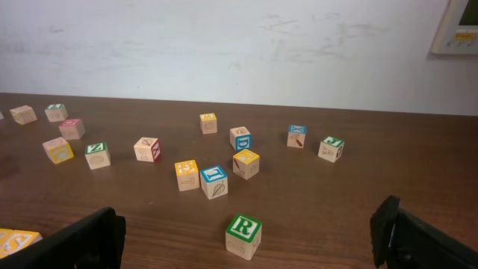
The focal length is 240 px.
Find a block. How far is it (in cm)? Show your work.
Location: (244, 229)
Edges: (235, 253), (251, 218)
Apparent size = √((251 − 235)² + (253 − 218)²) = 38 px
Physical size ≈ 4.1 cm
Distance from the camera = focal length × physical size / apparent size = 240 × 4.1 / 38 = 25.9 cm
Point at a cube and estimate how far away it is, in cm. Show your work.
Location: (331, 149)
Edges: (319, 145), (341, 152)
Apparent size = √((341 − 319)² + (152 − 145)²) = 23 px
Physical size ≈ 3.7 cm
Distance from the camera = focal length × physical size / apparent size = 240 × 3.7 / 23 = 38.6 cm
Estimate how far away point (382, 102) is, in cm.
58.9
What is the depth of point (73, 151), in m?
0.441
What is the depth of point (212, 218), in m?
0.309
